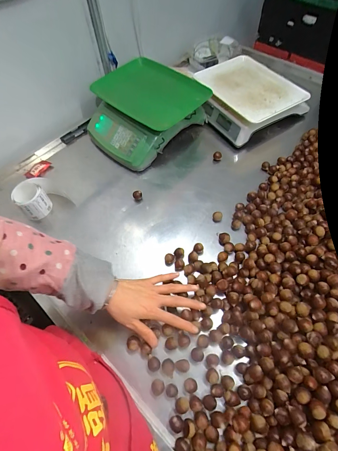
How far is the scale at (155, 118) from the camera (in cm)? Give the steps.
Opposite edges: (100, 149), (191, 77)
Physical span: about 34.0 cm
Span in pixels = sqrt((191 - 100)^2 + (149 - 77)^2) = 116 px
Focal length: about 260 px
Distance = focal length * physical span / span in pixels = 260 * 34.0 / 116 = 76.2 cm
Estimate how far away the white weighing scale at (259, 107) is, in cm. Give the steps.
Opposite edges: (208, 123), (290, 81)
Physical span: about 28.2 cm
Span in pixels = sqrt((290 - 208)^2 + (123 - 81)^2) = 92 px
Distance = focal length * physical span / span in pixels = 260 * 28.2 / 92 = 79.7 cm
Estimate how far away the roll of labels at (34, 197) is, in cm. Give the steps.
Opposite edges: (33, 178), (33, 221)
Physical span: about 10.6 cm
Span in pixels = 221 - 178 = 43 px
Distance = focal length * physical span / span in pixels = 260 * 10.6 / 43 = 64.1 cm
